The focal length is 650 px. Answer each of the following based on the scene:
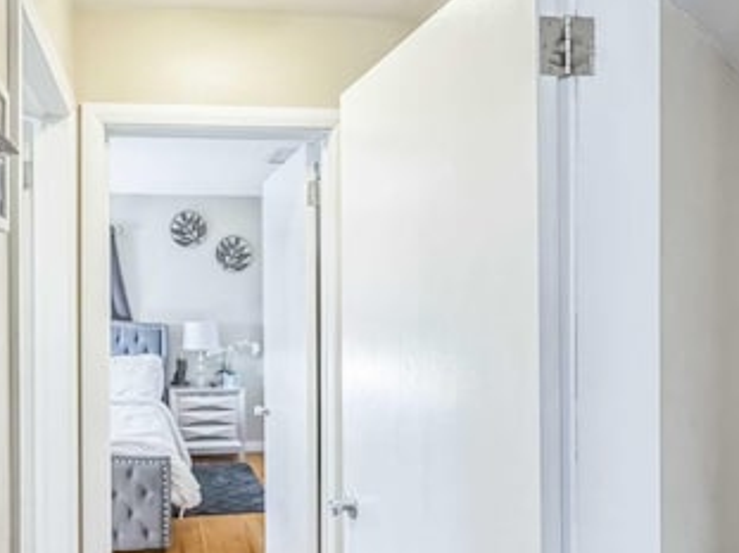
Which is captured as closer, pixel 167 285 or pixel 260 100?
pixel 260 100

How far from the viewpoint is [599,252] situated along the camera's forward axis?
106cm

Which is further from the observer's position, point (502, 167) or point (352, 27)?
point (352, 27)

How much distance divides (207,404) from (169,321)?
3.26 feet

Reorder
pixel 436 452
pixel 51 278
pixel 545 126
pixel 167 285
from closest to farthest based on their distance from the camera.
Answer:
1. pixel 545 126
2. pixel 436 452
3. pixel 51 278
4. pixel 167 285

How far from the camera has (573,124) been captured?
106 cm

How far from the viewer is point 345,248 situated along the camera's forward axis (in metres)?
1.74

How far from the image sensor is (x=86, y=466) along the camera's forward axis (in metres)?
1.87

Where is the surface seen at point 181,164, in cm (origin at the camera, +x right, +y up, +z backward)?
(-149, 87, -495)

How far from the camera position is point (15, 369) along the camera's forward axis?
3.50 ft

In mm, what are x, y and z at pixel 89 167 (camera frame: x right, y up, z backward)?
(-888, 347, -1933)

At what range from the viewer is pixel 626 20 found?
109cm

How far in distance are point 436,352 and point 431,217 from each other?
262mm

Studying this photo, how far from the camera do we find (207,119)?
2073 millimetres

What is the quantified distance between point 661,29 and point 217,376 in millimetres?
5332

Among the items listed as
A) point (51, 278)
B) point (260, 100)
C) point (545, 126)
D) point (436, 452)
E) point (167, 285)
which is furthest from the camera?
point (167, 285)

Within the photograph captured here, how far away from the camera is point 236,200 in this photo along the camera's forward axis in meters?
6.32

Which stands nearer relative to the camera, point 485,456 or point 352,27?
point 485,456

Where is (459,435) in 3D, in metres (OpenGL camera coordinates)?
(0.15, -0.29, -1.23)

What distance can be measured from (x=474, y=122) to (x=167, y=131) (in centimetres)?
124

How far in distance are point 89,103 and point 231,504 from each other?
10.7 feet

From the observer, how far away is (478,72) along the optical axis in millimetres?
1187

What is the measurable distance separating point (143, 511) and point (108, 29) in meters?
2.56
